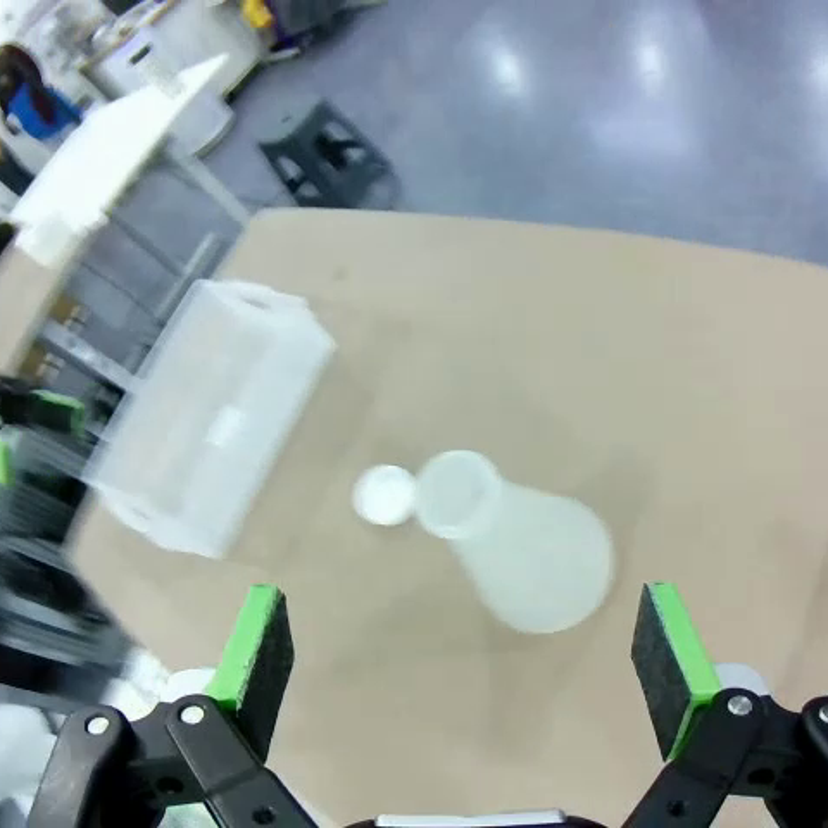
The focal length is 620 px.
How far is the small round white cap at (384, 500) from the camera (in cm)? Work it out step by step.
Actual span ≈ 5.5 cm
Edges: (384, 464), (384, 525)
Span in the image = 525 − 464 = 61 px
Depth = focal length × actual span ÷ span in the image = 620 × 5.5 ÷ 61 = 55.9 cm
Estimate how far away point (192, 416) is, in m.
0.74
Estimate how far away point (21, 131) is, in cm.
338.3
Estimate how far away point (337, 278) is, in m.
0.72
